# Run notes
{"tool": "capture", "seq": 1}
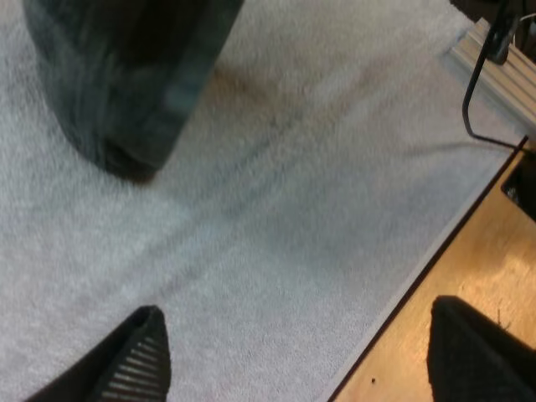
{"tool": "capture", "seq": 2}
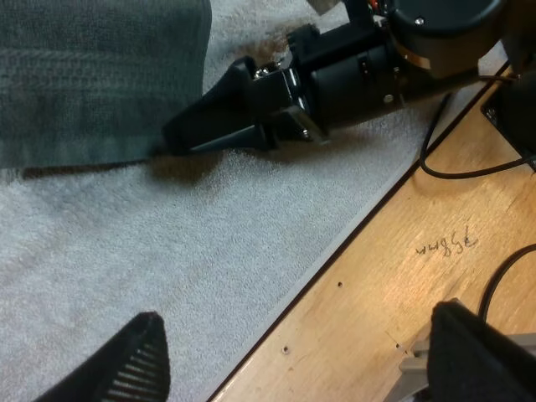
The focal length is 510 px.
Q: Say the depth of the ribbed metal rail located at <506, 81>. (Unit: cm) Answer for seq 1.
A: 58.4 cm.
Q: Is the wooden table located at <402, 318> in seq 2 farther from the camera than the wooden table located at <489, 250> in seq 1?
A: No.
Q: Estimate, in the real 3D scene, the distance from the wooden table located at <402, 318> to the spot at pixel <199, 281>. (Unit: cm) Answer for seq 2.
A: 16.7 cm.
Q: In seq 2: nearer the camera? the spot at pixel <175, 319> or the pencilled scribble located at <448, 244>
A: The spot at pixel <175, 319>.
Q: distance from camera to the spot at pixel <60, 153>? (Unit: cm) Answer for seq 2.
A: 32.9 cm.
